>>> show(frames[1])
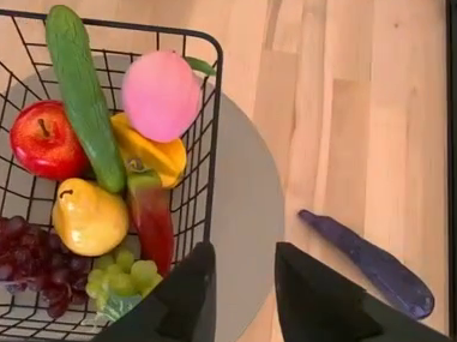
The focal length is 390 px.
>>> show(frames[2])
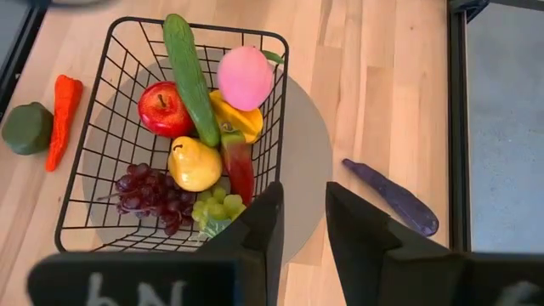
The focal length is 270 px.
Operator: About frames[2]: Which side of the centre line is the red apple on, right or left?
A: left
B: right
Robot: A
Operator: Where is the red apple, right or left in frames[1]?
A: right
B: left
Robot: B
